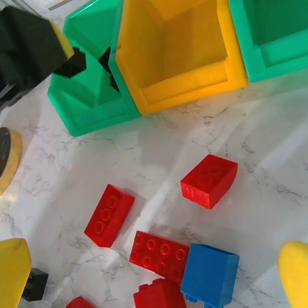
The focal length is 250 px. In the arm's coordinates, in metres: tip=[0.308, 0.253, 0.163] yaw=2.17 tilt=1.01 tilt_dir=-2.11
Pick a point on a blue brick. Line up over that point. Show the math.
Blue brick: pixel (209, 274)
Spot straight below the gripper: (256, 266)
Offset right in the picture ≈ -0.027 m
Offset up in the picture ≈ -0.006 m
Picture right, in the arm's axes = (cos(yaw), sin(yaw)) = (cos(2.17), sin(2.17)) = (-0.564, 0.826)
Picture up, in the arm's axes = (-sin(yaw), cos(yaw)) = (-0.826, -0.564)
Move = offset right · picture right + offset up · picture up = -0.027 · (-0.564, 0.826) + (-0.006) · (-0.826, -0.564) = (0.020, -0.019) m
Goal = tip + move = (0.308, 0.253) + (0.020, -0.019) = (0.328, 0.234) m
Distance to move = √(0.020² + (-0.019)²) = 0.028 m
Already lined up (within 0.02 m)? 0.028 ≥ 0.02, so no
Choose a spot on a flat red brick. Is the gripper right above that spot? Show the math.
Flat red brick: pixel (159, 249)
Spot straight below the gripper: (256, 266)
Offset right in the picture ≈ -0.079 m
Offset up in the picture ≈ 0.016 m
Picture right, in the arm's axes = (cos(yaw), sin(yaw)) = (cos(2.17), sin(2.17)) = (-0.564, 0.826)
Picture up, in the arm's axes = (-sin(yaw), cos(yaw)) = (-0.826, -0.564)
Move = offset right · picture right + offset up · picture up = -0.079 · (-0.564, 0.826) + 0.016 · (-0.826, -0.564) = (0.031, -0.074) m
Goal = tip + move = (0.308, 0.253) + (0.031, -0.074) = (0.339, 0.179) m
Distance to move = √(0.031² + (-0.074)²) = 0.080 m
Lined up (within 0.02 m)? 0.080 ≥ 0.02, so no
